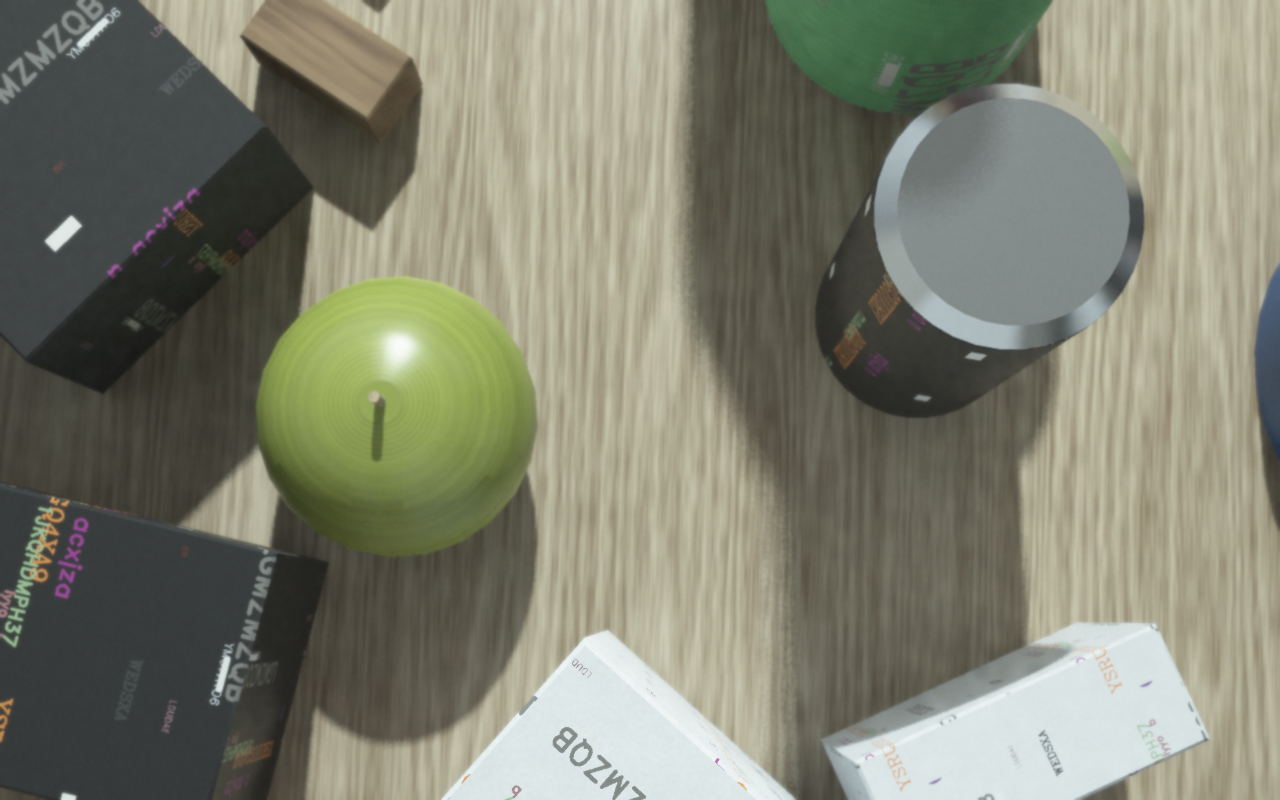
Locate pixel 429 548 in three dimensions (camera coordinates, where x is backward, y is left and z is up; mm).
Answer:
(-451, 51, -36)

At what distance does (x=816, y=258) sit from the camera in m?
0.497

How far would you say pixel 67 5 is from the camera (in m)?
0.440

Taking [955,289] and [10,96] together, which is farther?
[10,96]

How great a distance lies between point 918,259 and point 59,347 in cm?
20.7

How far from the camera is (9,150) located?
0.436 m

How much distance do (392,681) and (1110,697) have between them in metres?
0.183

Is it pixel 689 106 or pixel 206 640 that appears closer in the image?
pixel 206 640

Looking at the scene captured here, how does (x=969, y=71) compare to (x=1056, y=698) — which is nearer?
(x=1056, y=698)

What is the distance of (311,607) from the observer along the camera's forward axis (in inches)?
18.77

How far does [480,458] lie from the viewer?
437mm

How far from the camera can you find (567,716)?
28.6cm

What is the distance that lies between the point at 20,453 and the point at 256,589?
11.2 centimetres

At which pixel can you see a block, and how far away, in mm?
(334, 62), 477 mm

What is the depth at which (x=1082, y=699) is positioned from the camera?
1.339ft

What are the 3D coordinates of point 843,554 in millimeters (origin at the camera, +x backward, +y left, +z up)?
(-488, -53, -40)

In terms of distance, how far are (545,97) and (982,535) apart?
6.47 inches

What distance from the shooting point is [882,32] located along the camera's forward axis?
1.431 feet
